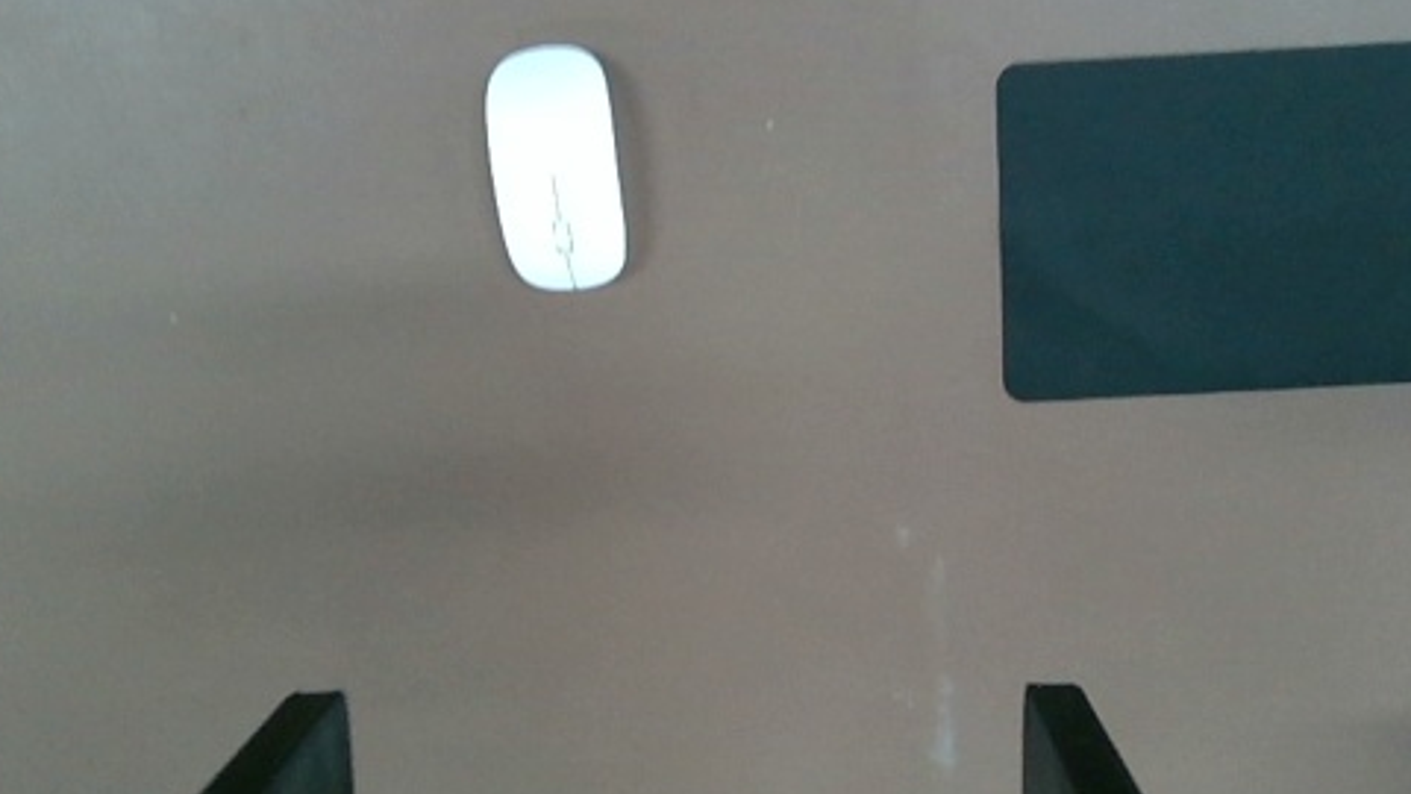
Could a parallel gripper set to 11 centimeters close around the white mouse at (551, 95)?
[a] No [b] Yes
b
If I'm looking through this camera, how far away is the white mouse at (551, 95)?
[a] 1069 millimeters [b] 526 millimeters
b
